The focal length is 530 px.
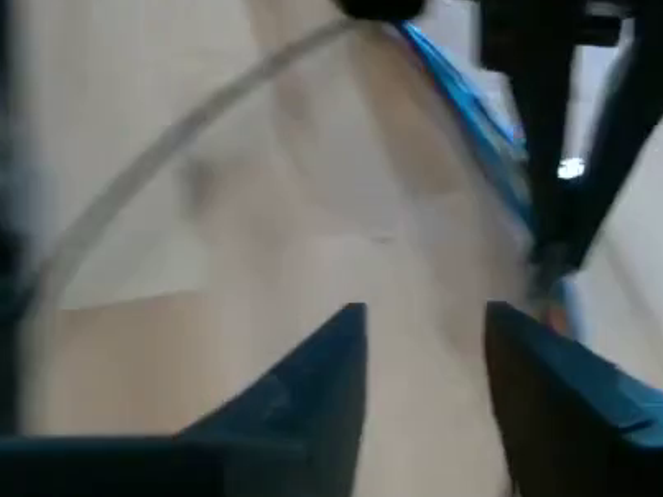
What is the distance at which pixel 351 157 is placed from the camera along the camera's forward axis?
236 millimetres

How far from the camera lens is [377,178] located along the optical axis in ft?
0.765

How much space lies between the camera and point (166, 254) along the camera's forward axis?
199 millimetres

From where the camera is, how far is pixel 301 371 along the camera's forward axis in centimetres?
7.4

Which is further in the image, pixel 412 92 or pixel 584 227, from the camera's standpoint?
pixel 412 92

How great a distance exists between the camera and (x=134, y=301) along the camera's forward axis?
18.8cm

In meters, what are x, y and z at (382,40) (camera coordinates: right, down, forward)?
(0.027, -0.110, 0.277)

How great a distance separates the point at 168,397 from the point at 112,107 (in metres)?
0.122

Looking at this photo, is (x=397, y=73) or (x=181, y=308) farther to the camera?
(x=397, y=73)

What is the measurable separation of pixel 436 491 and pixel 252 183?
0.134 meters

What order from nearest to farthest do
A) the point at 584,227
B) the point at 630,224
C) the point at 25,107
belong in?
1. the point at 584,227
2. the point at 25,107
3. the point at 630,224

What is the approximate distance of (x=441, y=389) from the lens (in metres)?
0.192

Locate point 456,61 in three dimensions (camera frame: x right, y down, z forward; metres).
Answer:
(0.068, -0.102, 0.282)

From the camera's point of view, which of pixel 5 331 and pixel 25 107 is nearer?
pixel 5 331

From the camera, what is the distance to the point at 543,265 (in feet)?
0.497

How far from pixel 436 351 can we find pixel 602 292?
0.286ft

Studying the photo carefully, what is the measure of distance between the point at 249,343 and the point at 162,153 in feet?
0.283

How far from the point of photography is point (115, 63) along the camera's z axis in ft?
0.778

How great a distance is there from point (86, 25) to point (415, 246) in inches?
6.91

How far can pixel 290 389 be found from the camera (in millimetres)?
69

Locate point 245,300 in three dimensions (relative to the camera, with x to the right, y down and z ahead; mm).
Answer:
(-30, 19, 196)

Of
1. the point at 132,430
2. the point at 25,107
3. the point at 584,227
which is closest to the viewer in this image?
the point at 584,227

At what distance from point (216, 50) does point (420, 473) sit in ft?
0.661
